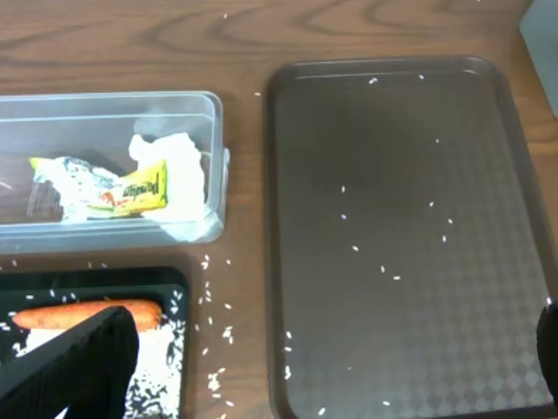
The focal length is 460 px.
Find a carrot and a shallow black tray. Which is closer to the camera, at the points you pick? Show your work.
Carrot: pixel (49, 318), depth ≈ 41.9 cm
Shallow black tray: pixel (397, 128), depth ≈ 54.0 cm
Depths: 41.9 < 54.0
Closer: carrot
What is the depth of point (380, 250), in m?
0.478
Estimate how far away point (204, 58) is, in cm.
57.5
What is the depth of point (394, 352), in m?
0.437
